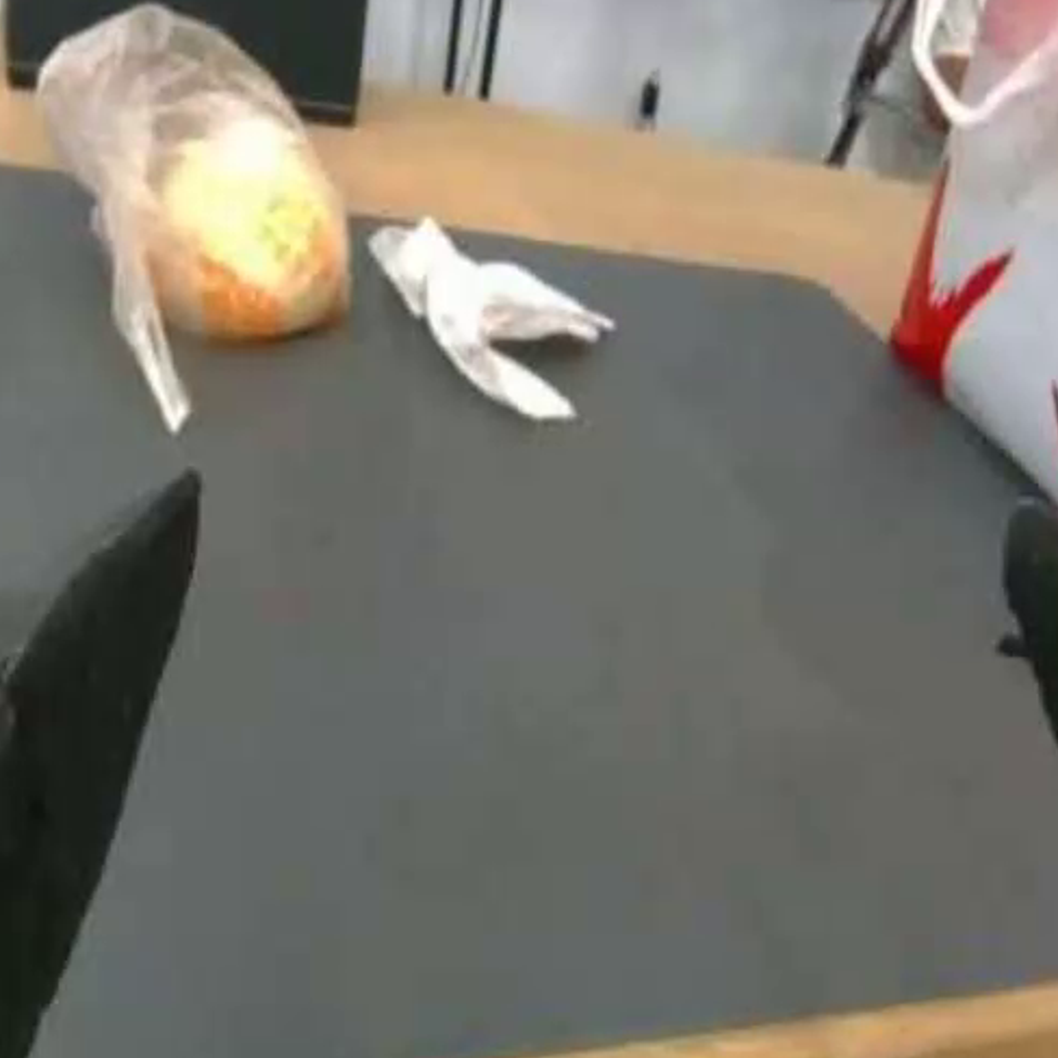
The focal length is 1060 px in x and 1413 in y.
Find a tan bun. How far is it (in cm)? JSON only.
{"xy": [248, 246], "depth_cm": 36.8}
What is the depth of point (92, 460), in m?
0.308
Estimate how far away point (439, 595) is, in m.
0.303
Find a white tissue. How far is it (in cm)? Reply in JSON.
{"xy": [478, 304], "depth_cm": 40.7}
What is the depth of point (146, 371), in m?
0.338
